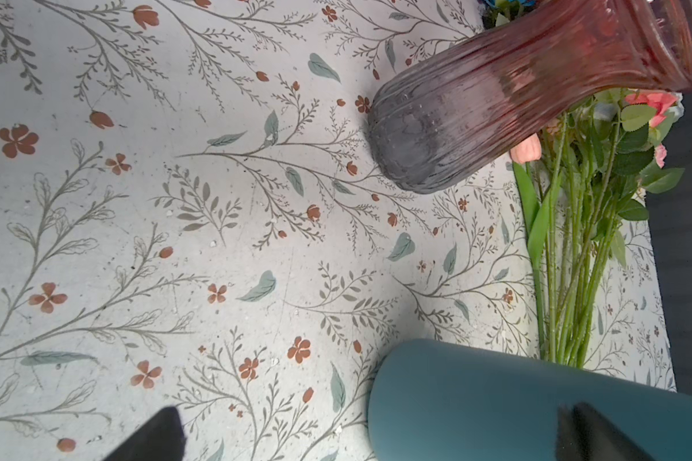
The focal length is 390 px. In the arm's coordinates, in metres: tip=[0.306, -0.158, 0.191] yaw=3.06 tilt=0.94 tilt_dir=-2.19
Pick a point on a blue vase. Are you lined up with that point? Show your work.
Blue vase: at (508, 434)
Going straight down, the gripper lands at: (200, 374)
Error right in the image ≈ 0.123 m
Error up in the image ≈ -0.024 m
Image right, in the arm's axes = (cos(yaw), sin(yaw)) = (cos(3.06), sin(3.06)) = (-0.997, 0.082)
Image up, in the arm's axes = (-sin(yaw), cos(yaw)) = (-0.082, -0.997)
Move = error right × image right + error up × image up = 0.123 × (-0.997, 0.082) + (-0.024) × (-0.082, -0.997) = (-0.121, 0.034) m
Goal = tip + move = (0.306, -0.158) + (-0.121, 0.034) = (0.185, -0.124) m
Distance to move = √((-0.121)² + 0.034²) = 0.126 m
Lined up (within 0.02 m)? 0.126 ≥ 0.02, so no
